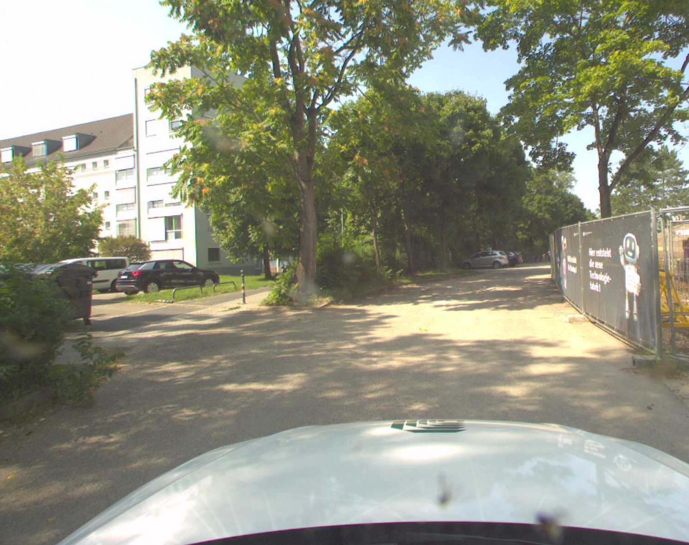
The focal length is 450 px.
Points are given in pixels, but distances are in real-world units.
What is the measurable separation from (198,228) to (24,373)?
40.1m

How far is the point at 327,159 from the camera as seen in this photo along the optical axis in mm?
16677

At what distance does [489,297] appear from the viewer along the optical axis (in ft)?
44.0

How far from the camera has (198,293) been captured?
18272mm

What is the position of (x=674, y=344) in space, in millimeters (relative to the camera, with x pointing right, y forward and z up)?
(5023, 6081, -1096)

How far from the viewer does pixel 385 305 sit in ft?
41.9

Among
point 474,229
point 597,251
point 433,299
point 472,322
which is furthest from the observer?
point 474,229

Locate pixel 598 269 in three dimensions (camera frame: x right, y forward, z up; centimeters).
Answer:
(451, 728, 4)

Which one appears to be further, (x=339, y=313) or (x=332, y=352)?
(x=339, y=313)

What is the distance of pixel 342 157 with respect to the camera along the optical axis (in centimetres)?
1666

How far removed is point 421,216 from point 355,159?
12165mm

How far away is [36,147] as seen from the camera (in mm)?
55705

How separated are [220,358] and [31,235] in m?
29.3

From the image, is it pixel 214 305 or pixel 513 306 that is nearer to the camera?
pixel 513 306

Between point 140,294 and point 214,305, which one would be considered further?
point 140,294

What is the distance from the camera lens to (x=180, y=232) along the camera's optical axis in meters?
43.9

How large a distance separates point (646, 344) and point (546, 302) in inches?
252

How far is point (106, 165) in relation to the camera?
49.5 metres

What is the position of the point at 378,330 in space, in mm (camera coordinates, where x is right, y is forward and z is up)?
(746, 8944, -1134)

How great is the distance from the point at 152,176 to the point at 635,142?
42679 mm

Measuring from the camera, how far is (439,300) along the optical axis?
1329 centimetres

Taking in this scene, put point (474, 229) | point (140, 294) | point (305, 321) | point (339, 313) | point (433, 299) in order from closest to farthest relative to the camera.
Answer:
point (305, 321), point (339, 313), point (433, 299), point (140, 294), point (474, 229)

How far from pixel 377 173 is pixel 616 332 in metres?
7.73
